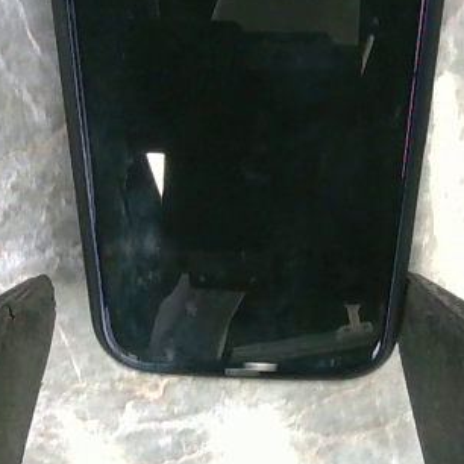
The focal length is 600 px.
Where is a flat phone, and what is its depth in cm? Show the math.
Position in the image: (244, 122)
Endpoints: (65, 112), (429, 112)
Size in pixels = 429 - 65 = 364 px
True size ≈ 7.8 cm
Distance from the camera = focal length · true size / size in pixels = 600 · 7.8 / 364 = 12.9 cm
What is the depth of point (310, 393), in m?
0.17
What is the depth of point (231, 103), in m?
0.13
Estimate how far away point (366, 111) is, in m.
0.12
